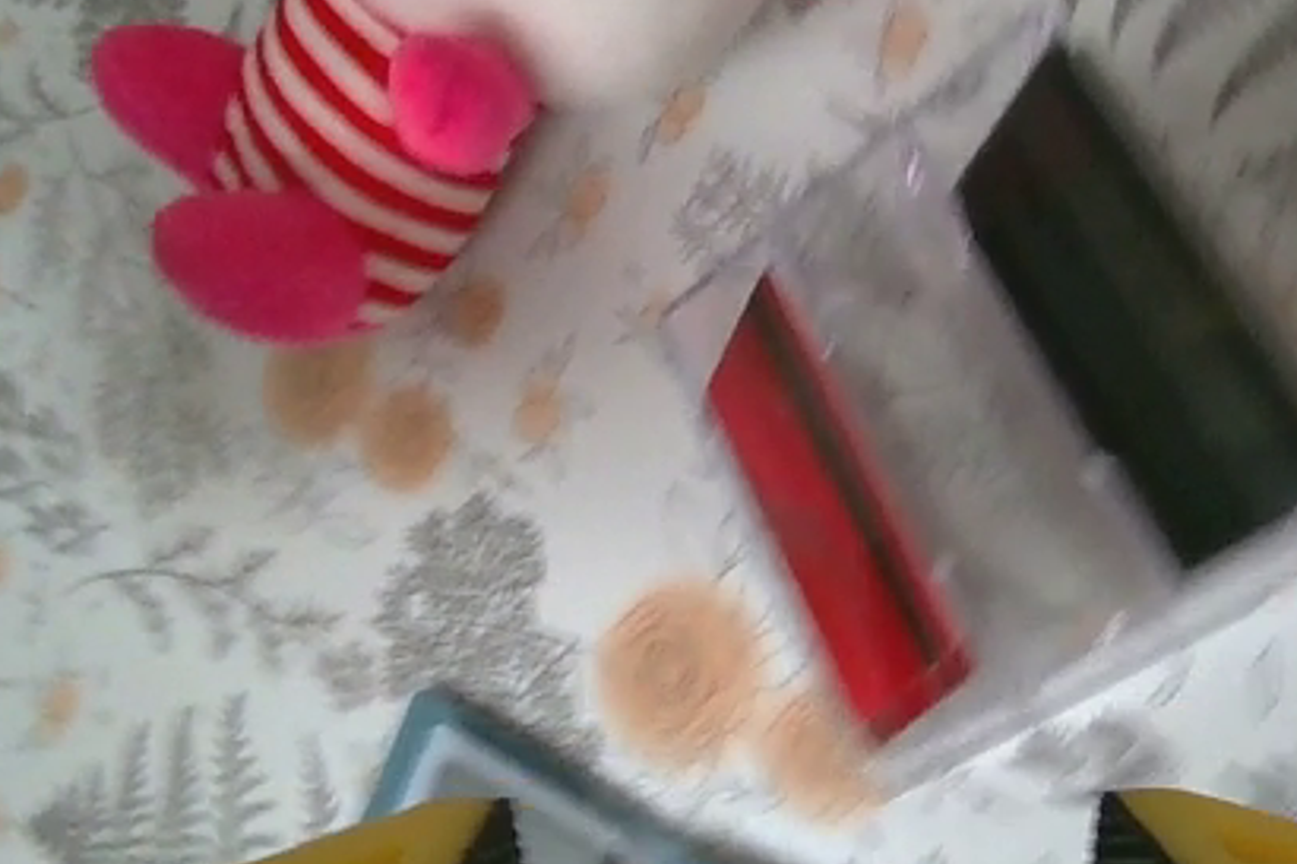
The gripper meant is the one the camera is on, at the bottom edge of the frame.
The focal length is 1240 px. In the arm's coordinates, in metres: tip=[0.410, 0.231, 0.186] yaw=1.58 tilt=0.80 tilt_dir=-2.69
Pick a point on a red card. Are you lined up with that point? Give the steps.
Red card: at (836, 507)
Where the gripper would land if lowered vertically: (1153, 759)
Error right in the picture ~ -0.052 m
Error up in the picture ~ 0.049 m
Picture right, in the arm's axes = (cos(yaw), sin(yaw)) = (cos(1.58), sin(1.58)) = (-0.009, 1.000)
Picture up, in the arm's axes = (-sin(yaw), cos(yaw)) = (-1.000, -0.009)
Move = error right * picture right + error up * picture up = -0.052 * (-0.009, 1.000) + 0.049 * (-1.000, -0.009) = (-0.049, -0.052) m
New position = tip + move = (0.410, 0.231) + (-0.049, -0.052) = (0.361, 0.179) m
Length of the move = sqrt((-0.049)**2 + (-0.052)**2) = 0.071 m
Lined up (within 0.02 m)? 0.071 >= 0.02, so no
